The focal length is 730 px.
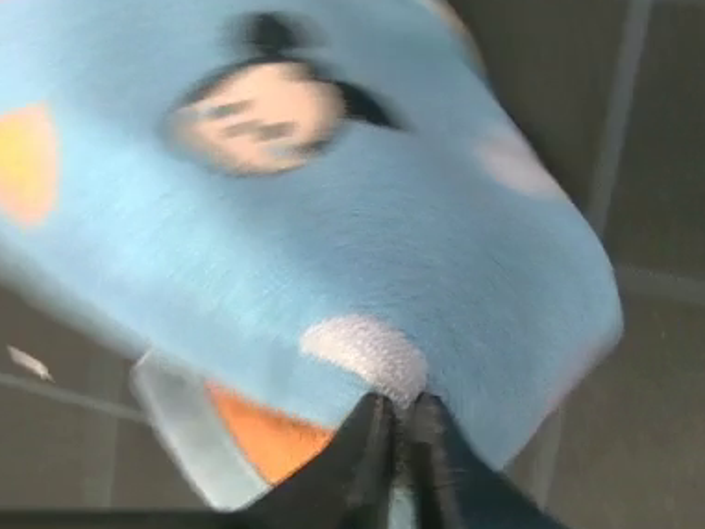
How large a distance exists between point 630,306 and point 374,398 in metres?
0.166

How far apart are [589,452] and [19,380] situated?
281mm

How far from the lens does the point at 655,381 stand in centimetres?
26.6

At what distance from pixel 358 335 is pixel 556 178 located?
6.06 inches

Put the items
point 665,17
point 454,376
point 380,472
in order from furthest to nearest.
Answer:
point 665,17 > point 454,376 > point 380,472

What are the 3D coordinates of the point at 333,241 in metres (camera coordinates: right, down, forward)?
(-0.004, -0.005, 0.163)

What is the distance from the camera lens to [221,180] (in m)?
0.176

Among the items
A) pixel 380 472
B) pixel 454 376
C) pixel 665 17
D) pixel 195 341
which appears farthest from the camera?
pixel 665 17

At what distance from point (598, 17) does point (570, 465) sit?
171mm

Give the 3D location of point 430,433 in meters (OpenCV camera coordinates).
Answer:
(0.013, 0.027, 0.114)

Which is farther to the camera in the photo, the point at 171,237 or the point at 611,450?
the point at 611,450

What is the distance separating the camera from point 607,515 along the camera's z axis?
0.277 meters

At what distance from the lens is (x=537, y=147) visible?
0.902 ft

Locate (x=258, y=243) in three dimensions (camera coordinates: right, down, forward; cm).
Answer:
(-2.1, -0.4, 16.6)

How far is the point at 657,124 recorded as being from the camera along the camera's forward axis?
0.259 metres

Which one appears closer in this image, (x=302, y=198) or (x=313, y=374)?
(x=313, y=374)

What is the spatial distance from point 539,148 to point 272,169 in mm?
134

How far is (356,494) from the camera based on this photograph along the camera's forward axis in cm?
8.9

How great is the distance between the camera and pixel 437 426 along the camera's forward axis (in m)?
0.119

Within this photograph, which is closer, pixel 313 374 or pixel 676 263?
pixel 313 374

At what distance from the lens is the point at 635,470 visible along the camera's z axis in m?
0.271

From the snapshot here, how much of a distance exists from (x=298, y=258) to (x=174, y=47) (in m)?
0.074

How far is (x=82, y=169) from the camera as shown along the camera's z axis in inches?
7.29
